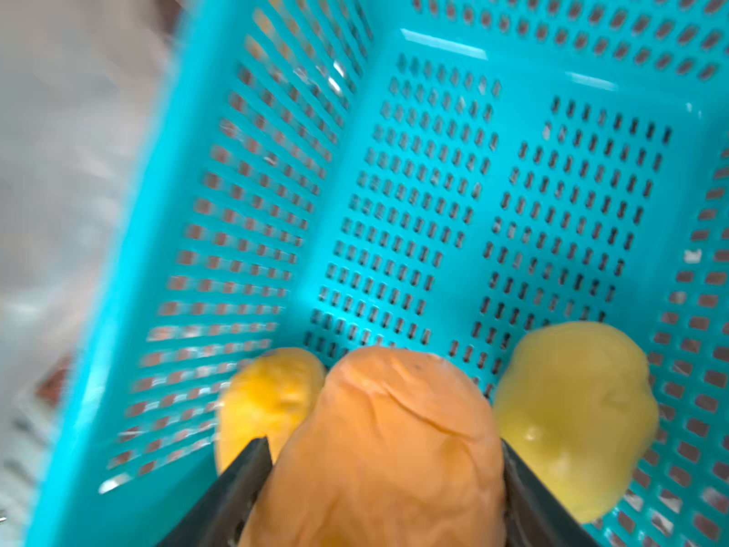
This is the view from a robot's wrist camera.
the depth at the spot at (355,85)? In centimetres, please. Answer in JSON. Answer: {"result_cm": 20}
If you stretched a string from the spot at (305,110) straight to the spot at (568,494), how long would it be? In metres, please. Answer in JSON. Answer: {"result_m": 0.21}
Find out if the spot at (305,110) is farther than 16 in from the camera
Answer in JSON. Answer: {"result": false}
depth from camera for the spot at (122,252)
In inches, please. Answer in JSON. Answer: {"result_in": 5}
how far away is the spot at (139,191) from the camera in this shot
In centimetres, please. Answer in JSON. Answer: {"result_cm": 12}
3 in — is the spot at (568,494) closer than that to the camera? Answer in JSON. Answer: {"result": false}
